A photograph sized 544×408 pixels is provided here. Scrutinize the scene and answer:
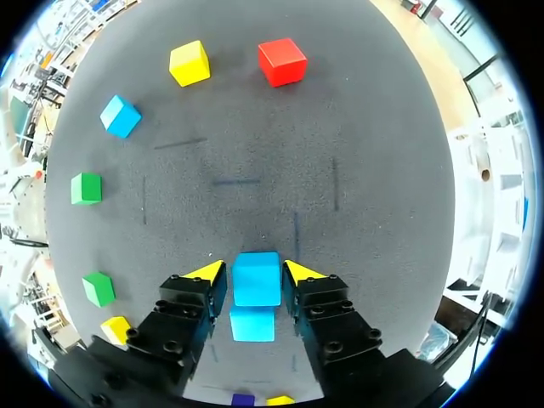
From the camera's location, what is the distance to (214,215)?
13.4cm

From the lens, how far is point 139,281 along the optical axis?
13.7 centimetres

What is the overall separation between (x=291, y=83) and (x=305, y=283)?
6.00 inches

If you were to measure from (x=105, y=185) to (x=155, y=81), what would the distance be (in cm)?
12.7

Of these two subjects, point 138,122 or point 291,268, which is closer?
point 291,268

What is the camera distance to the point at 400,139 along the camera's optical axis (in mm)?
126

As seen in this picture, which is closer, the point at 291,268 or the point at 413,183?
the point at 291,268

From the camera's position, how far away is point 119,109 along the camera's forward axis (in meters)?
0.11

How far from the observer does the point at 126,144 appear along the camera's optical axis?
0.464ft

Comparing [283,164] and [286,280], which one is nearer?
[286,280]

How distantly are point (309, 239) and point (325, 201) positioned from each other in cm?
3.1

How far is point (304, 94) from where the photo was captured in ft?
0.43

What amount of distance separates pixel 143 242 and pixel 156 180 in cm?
5.9

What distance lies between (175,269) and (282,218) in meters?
0.10

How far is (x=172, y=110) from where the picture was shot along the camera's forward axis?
0.14 meters

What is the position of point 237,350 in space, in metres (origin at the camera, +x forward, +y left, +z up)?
(0.130, 0.022, -0.154)

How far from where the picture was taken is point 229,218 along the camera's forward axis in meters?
0.13

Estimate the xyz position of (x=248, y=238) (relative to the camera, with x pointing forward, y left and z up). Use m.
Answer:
(0.133, 0.008, -0.031)

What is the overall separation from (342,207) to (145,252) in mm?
175

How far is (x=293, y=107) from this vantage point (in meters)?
0.13

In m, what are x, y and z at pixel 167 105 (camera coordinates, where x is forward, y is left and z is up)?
(0.140, 0.089, 0.088)
